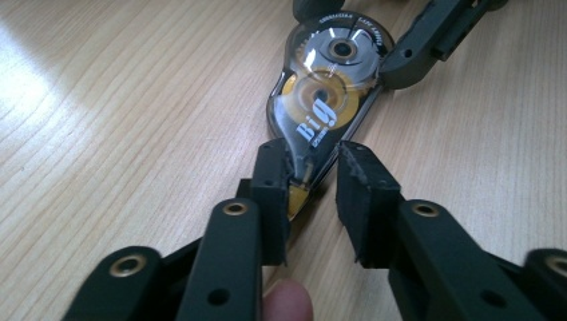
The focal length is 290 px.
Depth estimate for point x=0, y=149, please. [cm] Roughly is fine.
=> 12 centimetres.
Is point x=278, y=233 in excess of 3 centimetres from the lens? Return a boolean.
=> True
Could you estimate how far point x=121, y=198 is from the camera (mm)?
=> 109 millimetres.
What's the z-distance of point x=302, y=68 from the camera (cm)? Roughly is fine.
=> 11 centimetres.
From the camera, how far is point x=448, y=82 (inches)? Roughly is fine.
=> 5 inches.
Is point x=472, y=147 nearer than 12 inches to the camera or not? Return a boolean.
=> True
